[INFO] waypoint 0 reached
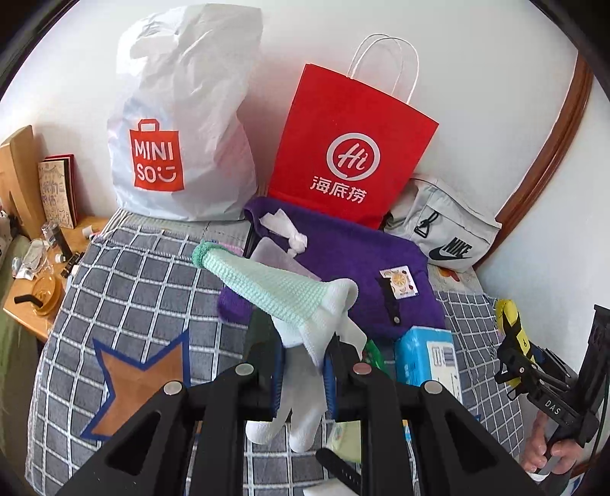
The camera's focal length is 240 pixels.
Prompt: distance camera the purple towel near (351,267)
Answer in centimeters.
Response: 39.4 centimeters

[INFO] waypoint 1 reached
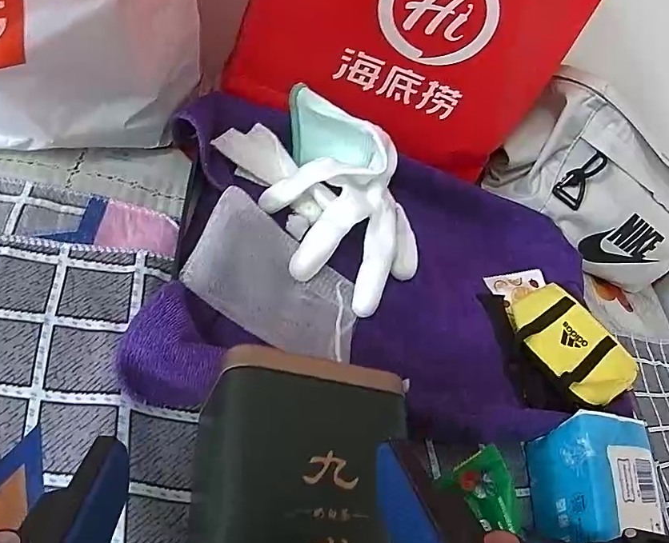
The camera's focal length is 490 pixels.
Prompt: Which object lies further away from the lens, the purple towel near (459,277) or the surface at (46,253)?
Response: the purple towel near (459,277)

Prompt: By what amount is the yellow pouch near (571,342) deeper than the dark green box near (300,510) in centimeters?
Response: 18.6 centimeters

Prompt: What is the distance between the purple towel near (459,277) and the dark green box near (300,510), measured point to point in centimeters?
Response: 25.4 centimeters

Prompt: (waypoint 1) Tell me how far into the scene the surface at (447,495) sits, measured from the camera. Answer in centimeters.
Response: 8.9 centimeters

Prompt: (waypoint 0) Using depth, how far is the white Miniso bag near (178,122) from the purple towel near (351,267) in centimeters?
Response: 33.7 centimeters

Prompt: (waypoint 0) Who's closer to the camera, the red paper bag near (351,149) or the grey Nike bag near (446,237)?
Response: the red paper bag

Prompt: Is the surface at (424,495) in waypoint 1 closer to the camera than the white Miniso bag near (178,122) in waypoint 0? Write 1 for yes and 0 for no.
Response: 1

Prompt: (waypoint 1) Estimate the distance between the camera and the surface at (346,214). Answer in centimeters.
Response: 29.2 centimeters

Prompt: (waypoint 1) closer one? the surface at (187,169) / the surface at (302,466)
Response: the surface at (302,466)

